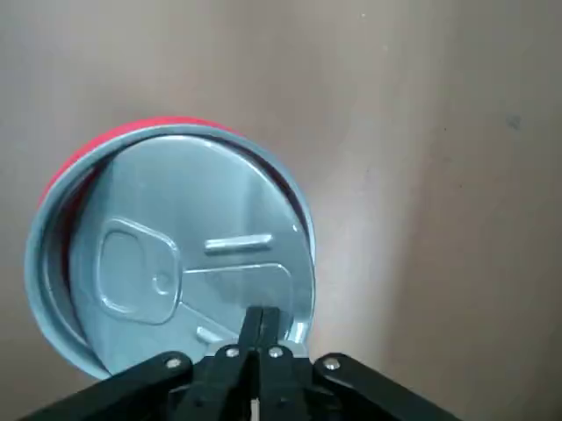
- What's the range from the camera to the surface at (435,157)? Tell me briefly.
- Around 523 millimeters.
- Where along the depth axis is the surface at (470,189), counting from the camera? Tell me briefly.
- Its depth is about 561 millimeters.
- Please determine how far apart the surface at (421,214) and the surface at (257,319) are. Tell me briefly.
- My estimate is 456 millimeters.
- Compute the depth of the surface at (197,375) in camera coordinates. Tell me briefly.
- Its depth is about 101 millimeters.
